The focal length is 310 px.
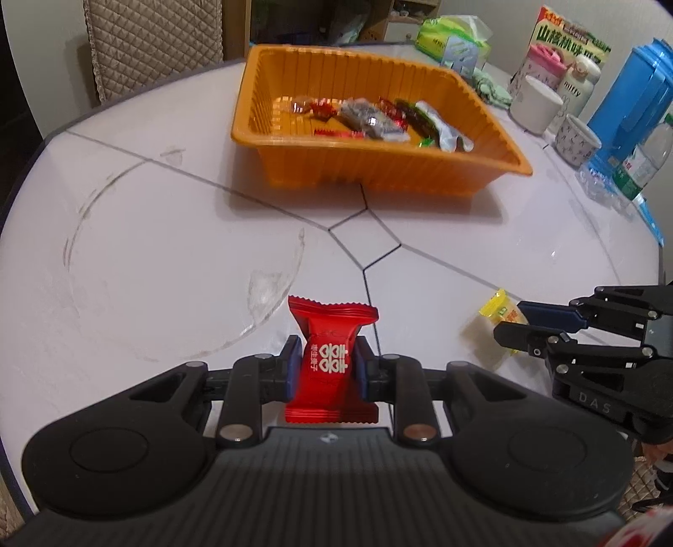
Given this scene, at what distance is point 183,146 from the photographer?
286 mm

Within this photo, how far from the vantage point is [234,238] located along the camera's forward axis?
238mm

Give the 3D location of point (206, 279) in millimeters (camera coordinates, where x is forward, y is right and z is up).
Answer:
(217, -89, -10)

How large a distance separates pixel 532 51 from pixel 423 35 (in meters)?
0.240

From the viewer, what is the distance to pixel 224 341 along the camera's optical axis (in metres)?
0.197

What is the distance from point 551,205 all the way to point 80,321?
0.529 meters

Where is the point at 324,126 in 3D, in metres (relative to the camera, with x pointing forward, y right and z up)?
(0.328, -0.005, 0.156)

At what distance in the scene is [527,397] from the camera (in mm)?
66

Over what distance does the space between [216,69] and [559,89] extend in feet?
2.077

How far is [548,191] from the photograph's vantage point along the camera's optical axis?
35.7cm

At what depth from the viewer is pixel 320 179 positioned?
0.270 meters

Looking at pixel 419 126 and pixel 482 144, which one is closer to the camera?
pixel 482 144

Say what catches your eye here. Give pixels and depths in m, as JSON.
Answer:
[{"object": "red candy", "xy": [330, 358], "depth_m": 0.140}, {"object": "orange tray", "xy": [303, 168], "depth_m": 0.253}, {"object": "table", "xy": [147, 236], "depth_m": 0.227}]

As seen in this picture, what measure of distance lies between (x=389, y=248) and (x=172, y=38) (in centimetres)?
96.1

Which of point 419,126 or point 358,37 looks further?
point 358,37

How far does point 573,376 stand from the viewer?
11.7cm

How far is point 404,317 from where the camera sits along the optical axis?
0.741 ft

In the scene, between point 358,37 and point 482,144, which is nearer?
point 482,144
